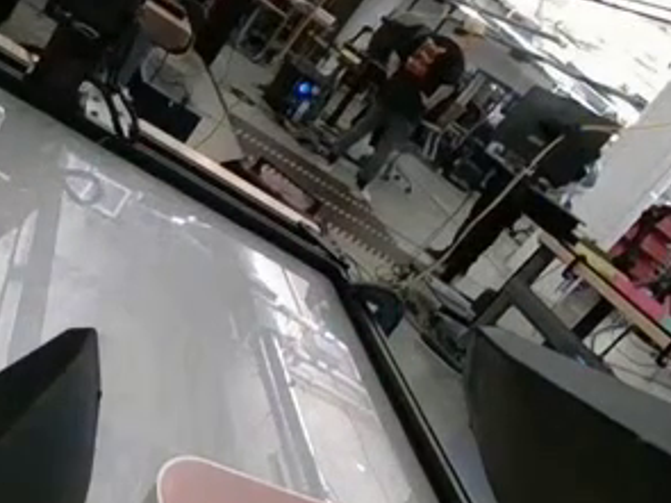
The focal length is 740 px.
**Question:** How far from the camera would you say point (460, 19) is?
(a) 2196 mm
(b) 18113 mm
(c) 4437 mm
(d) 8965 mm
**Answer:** c

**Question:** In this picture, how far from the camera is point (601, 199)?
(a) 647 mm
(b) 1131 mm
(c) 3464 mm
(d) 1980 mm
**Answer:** c

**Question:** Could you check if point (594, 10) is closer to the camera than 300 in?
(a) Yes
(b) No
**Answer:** a

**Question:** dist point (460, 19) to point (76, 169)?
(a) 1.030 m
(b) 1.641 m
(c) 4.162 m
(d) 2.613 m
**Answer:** c

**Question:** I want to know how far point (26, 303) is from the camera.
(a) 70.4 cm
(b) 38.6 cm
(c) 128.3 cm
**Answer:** b

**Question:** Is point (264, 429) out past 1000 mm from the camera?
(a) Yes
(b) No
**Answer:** b

